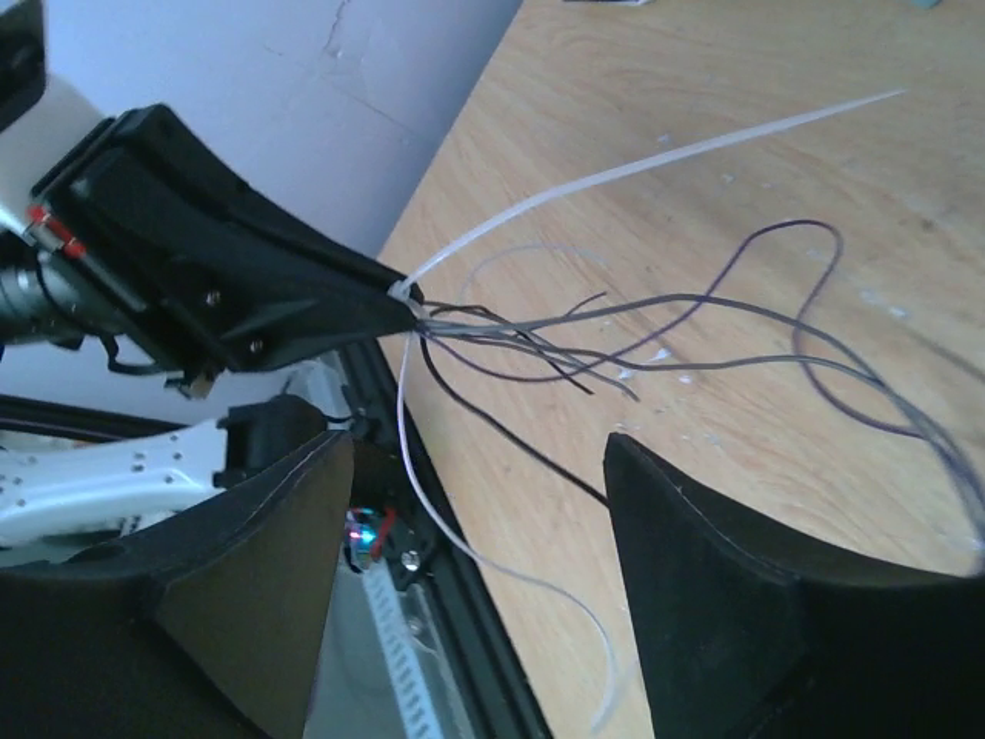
Ignoring sideways offset, the pale straight strip seen at (402,291) is ahead of the fingertips along the gripper's axis by 9.9 centimeters.
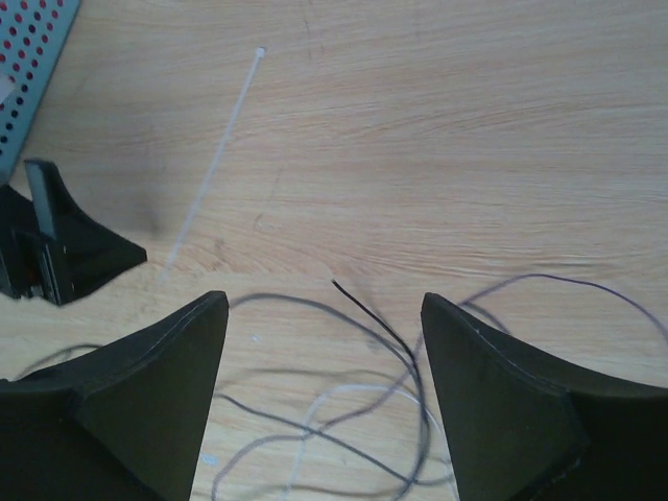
Ignoring sideways offset, the pale straight strip seen at (261,51) is ahead of the fingertips along the gripper's axis by 32.8 centimeters.
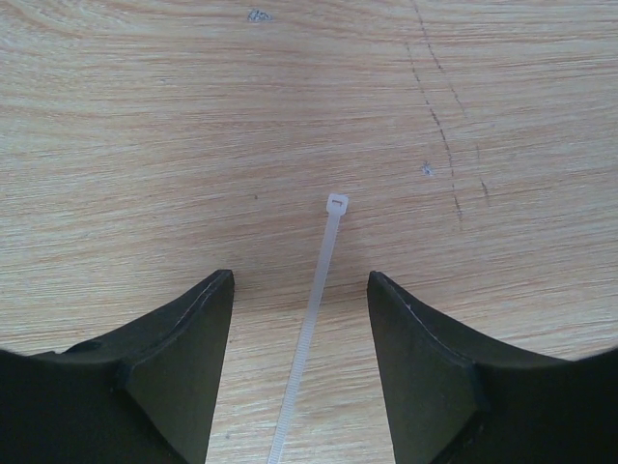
Ignoring sideways offset, the pale straight strip seen at (338,202) is ahead of the fingertips along the gripper's axis by 2.7 centimeters.
